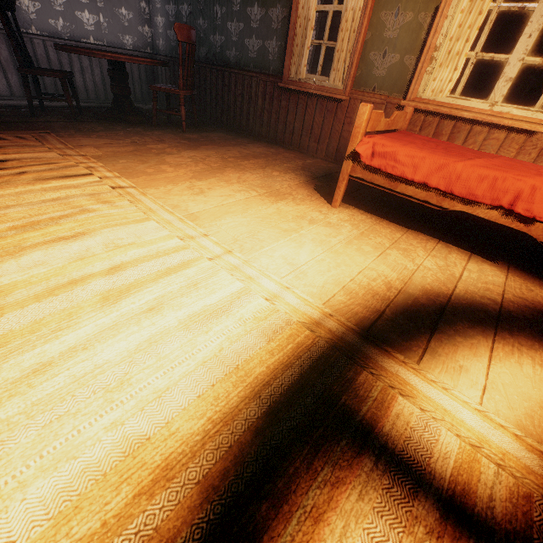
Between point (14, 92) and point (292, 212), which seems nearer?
point (292, 212)

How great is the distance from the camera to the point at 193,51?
3.70 m

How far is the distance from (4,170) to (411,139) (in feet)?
10.5

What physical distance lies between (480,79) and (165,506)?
666 centimetres

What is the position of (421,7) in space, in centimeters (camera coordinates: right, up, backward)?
(146, 258, -265)

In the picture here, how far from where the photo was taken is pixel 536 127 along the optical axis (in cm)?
237

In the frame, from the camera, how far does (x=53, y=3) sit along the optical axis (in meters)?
4.11

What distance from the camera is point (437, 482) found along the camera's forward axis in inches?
30.9

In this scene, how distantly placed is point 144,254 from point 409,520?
146 cm

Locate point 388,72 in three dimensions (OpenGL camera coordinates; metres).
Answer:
(1.30, 2.21, -3.02)

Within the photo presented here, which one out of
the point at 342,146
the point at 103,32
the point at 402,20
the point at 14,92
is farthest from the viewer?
the point at 103,32

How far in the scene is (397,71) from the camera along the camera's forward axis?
2961 mm

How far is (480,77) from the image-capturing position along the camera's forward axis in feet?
15.0

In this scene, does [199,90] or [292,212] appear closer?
[292,212]

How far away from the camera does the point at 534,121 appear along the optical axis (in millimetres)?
2393

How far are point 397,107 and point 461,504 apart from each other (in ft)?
11.5

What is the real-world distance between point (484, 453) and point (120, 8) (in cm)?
720

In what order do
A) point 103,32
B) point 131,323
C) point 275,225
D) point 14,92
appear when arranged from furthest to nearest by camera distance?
point 103,32 → point 14,92 → point 275,225 → point 131,323

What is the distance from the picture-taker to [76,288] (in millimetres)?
1172

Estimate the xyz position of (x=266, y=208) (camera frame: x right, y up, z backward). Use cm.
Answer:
(-4, 52, -225)

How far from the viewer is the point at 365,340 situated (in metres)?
1.19

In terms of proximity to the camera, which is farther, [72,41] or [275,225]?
[72,41]

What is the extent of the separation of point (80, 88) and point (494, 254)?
6530 millimetres
